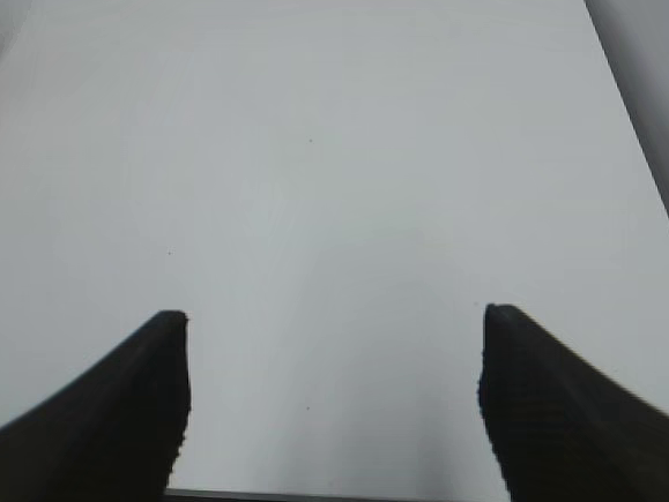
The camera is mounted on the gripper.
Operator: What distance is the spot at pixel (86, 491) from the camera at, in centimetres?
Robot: Somewhere near 7.5cm.
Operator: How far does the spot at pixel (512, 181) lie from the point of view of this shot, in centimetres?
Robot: I'd say 44.2cm.
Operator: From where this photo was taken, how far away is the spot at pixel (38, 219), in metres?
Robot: Its depth is about 0.400m.
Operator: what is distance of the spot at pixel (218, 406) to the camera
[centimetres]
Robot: The depth is 33.1cm.
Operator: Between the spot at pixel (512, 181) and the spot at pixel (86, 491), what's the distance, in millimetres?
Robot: About 414mm.
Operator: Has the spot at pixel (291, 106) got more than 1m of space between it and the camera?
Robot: No.
